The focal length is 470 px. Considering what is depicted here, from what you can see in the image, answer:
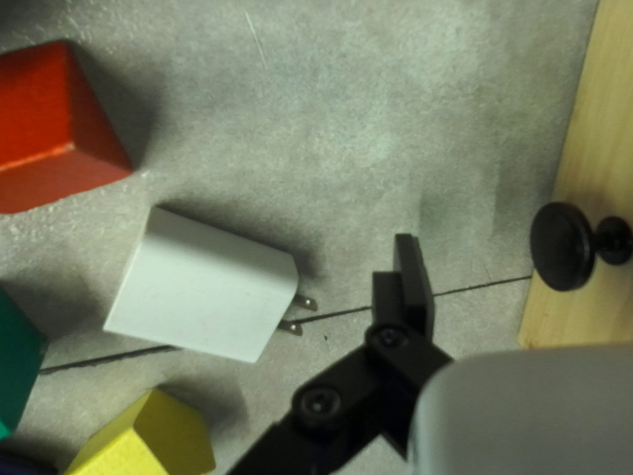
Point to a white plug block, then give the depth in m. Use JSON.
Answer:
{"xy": [205, 285], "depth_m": 0.154}

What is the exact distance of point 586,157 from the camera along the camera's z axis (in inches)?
6.52

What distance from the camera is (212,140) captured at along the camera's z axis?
15.7 cm

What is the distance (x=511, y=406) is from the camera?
0.069 metres

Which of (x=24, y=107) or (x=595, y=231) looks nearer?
(x=24, y=107)

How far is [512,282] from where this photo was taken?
21.3 centimetres

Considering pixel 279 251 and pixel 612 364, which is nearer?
pixel 612 364

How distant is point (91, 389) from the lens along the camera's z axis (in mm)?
193

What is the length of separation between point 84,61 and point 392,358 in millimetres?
119

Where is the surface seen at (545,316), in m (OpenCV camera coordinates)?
(0.101, 0.034, 0.199)

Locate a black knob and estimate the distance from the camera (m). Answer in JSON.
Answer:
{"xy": [562, 246], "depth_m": 0.158}

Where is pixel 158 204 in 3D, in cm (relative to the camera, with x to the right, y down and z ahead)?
(-5.3, -1.1, 16.4)

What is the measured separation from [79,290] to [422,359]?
5.11 inches

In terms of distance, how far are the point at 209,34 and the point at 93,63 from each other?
0.034m

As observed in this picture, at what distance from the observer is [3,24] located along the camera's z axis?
0.132 m

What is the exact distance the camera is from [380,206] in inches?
7.12

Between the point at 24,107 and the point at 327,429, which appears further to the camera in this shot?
the point at 24,107

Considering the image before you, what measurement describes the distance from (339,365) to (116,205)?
9.8cm

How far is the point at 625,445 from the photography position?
6.1cm
